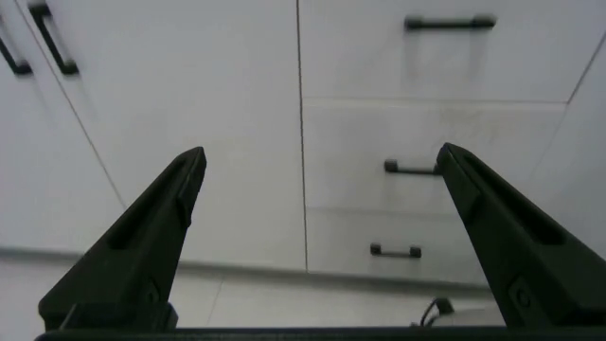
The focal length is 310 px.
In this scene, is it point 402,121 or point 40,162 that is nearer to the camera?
point 402,121

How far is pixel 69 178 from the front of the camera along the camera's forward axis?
2.007 feet

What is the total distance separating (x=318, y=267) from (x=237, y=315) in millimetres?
231

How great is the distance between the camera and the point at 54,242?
2.485ft

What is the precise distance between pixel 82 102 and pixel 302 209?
1.357ft

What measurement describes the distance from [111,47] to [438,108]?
0.481m

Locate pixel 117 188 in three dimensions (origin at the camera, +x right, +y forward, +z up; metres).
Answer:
(-0.366, 0.612, -0.025)

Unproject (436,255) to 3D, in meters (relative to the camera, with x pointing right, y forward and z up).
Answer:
(0.274, 0.623, -0.162)

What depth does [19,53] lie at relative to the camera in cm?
46.6

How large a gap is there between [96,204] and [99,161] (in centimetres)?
12.7

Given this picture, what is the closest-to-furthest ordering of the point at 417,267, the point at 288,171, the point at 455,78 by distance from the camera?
the point at 455,78
the point at 288,171
the point at 417,267

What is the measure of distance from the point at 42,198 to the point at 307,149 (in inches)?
23.46

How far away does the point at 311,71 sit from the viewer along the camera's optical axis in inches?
16.88

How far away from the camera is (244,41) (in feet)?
1.365

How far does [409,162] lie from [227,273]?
0.556m

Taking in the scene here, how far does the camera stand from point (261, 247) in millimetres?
667

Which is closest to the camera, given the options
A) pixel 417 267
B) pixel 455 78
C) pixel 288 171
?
pixel 455 78

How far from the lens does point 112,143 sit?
54.6 centimetres

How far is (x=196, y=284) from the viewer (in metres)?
0.788

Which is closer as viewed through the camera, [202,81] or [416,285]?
[202,81]

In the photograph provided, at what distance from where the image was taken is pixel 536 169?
483mm

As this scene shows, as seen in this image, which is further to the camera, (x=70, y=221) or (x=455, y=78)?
(x=70, y=221)

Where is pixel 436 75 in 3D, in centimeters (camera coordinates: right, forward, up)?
(18.1, 41.4, 13.5)
